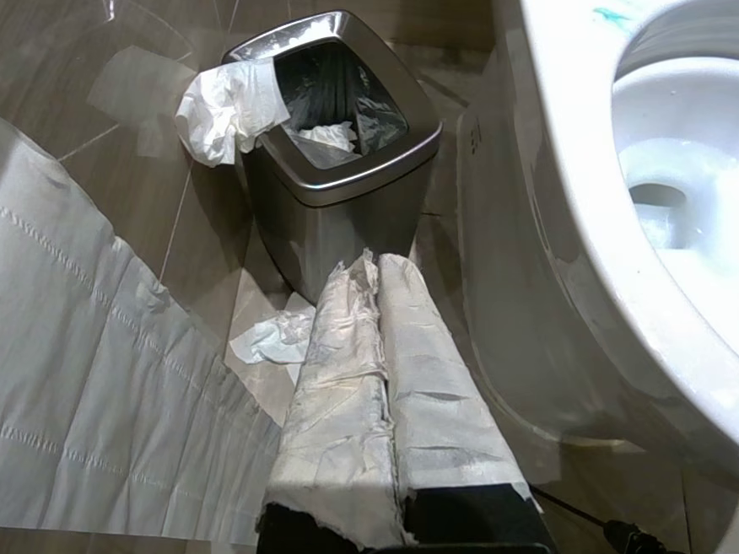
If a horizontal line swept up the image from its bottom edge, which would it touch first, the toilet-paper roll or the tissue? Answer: the toilet-paper roll
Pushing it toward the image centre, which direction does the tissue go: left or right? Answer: right
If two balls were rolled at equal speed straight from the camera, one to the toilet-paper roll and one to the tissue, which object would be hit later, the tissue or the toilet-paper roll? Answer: the tissue
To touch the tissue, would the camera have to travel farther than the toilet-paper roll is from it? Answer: yes
